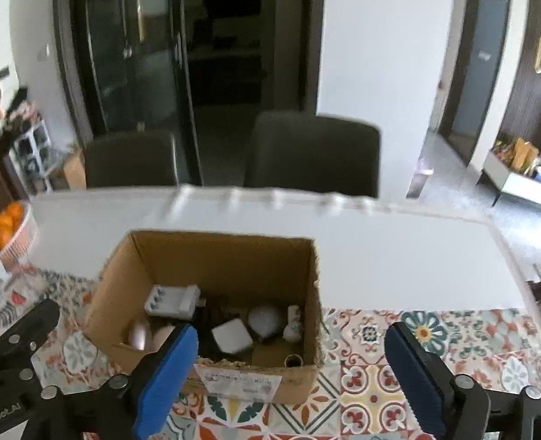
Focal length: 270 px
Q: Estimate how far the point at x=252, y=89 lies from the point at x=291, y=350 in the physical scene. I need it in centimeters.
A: 323.4 centimetres
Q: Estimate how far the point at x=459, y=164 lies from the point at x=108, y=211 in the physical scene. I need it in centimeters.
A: 307.6 centimetres
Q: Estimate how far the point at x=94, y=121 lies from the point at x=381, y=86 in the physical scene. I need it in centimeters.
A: 178.2 centimetres
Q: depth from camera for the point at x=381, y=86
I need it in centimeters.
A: 114.2 centimetres
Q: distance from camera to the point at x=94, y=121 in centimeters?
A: 150.9 centimetres
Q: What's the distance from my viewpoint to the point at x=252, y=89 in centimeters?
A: 303.1 centimetres
